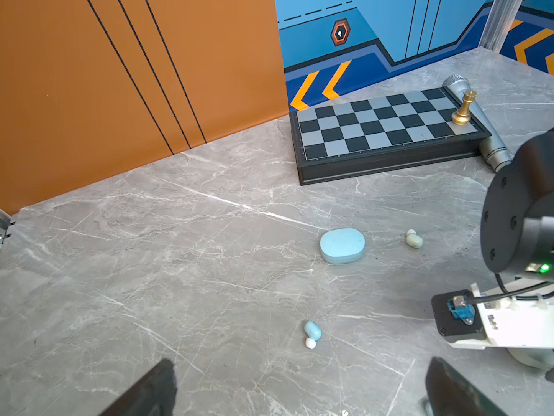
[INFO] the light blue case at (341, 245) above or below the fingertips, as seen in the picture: Above
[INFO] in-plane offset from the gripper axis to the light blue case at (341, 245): Right 0.057 meters and down 0.085 meters
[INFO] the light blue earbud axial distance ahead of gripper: 0.146 meters
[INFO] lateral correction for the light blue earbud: Right
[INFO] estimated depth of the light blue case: 0.338 meters
